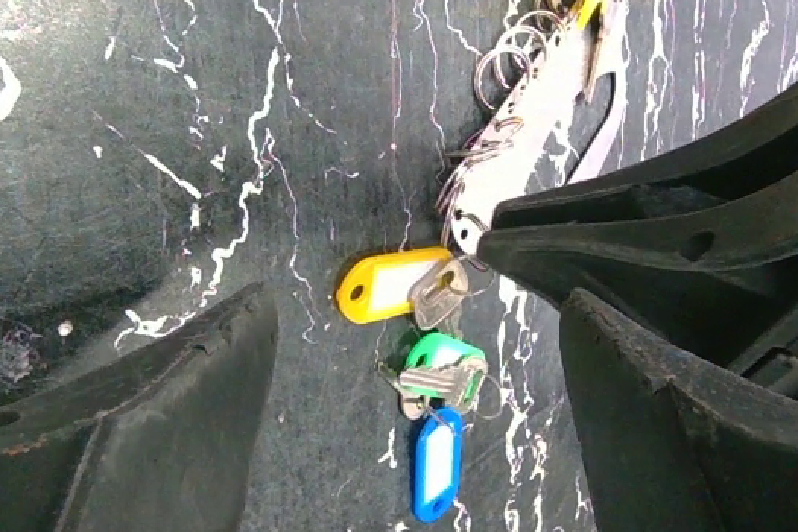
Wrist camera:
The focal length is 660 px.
<question>sideways move needed to align with the yellow key at (373, 297) (millimetres)? Answer in a sentence.</question>
<answer>The TCP must translate sideways to align with the yellow key at (373, 297), by 14 mm left.</answer>
<question>If the hand keeps moving straight where it points, how far until the fingertips are level with the yellow key at (373, 297) (millimetres)? Answer in a sentence.</question>
<answer>Ignoring sideways offset, the yellow key at (373, 297) is ahead of the fingertips along the tool axis by 30 mm.</answer>
